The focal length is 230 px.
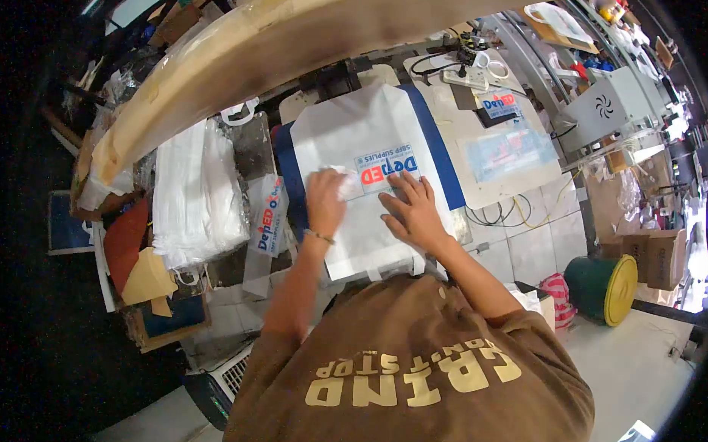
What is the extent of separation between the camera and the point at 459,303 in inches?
15.44

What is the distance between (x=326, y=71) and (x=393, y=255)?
568mm

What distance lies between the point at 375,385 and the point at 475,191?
22.08 inches

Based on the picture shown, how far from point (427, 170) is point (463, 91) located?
14.18 inches

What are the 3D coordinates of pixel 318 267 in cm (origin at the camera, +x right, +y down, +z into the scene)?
(-7.1, 9.3, 45.6)

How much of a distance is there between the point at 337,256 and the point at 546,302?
3.246ft

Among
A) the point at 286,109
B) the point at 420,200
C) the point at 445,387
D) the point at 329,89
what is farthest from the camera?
the point at 286,109

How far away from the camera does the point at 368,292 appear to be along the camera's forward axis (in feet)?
1.632

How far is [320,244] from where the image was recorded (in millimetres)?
452

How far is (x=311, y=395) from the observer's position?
0.202 meters

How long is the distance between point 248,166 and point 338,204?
1.337ft

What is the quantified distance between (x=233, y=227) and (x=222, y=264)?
0.543 feet

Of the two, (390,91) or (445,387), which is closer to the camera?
(445,387)

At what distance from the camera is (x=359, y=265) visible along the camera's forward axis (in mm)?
508

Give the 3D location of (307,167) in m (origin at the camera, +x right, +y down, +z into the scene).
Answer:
(-0.108, -0.124, 0.520)

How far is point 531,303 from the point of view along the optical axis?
73.1cm

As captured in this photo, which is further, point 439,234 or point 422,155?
point 422,155

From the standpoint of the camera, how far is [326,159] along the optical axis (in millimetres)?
515

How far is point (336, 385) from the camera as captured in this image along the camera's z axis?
0.678ft

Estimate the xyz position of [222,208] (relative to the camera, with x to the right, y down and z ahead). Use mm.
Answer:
(-388, -37, 605)

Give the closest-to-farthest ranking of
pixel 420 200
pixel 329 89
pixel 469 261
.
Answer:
pixel 469 261 → pixel 420 200 → pixel 329 89

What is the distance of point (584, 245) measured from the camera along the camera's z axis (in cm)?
99.6
